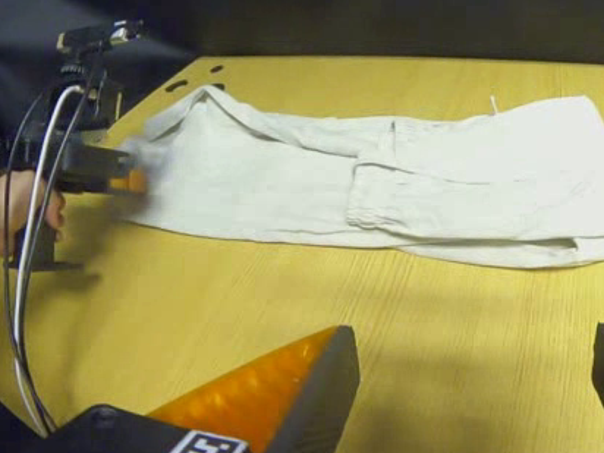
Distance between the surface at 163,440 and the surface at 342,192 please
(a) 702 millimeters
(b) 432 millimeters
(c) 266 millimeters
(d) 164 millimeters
(b) 432 millimeters
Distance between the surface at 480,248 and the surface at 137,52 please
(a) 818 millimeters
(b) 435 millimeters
(a) 818 millimeters
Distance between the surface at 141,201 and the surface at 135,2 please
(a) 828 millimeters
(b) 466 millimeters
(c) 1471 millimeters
(b) 466 millimeters
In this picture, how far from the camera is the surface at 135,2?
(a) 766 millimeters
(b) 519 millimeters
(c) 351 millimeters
(a) 766 millimeters
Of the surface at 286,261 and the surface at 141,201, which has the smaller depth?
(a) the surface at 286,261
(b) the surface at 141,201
(a) the surface at 286,261
